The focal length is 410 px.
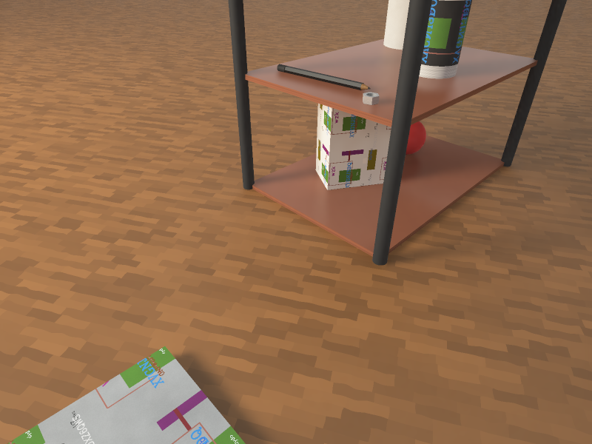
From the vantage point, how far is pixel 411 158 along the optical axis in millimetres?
703

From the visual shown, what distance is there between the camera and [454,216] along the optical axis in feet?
1.868

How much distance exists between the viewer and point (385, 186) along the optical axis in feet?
1.401

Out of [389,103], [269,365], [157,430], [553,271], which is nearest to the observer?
[157,430]

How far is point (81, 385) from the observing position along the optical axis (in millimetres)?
352

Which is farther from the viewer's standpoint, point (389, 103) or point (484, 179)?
point (484, 179)

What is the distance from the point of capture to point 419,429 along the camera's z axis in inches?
12.68

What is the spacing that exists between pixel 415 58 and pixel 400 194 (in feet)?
0.915

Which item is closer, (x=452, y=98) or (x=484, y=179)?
(x=452, y=98)

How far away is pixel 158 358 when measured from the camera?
0.361 metres

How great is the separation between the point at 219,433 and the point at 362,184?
1.361ft

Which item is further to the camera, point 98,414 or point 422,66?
point 422,66

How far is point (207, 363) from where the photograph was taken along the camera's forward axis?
0.371 m

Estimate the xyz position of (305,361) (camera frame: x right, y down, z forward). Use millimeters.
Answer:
(9, 128, 373)

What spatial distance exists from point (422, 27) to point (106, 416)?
40.2 cm

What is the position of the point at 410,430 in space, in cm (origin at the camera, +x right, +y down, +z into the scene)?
(9.0, 16.4, 32.2)

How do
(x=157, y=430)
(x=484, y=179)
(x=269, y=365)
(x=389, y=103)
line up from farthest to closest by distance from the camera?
(x=484, y=179) > (x=389, y=103) > (x=269, y=365) > (x=157, y=430)

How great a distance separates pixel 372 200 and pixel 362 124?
0.355 feet

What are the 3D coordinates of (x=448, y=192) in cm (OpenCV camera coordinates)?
(22.8, -4.4, 60.9)

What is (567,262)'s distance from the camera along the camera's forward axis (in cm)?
48.9

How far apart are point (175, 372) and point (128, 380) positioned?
38 millimetres

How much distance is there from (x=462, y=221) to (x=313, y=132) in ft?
1.195

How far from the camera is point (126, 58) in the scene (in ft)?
4.296
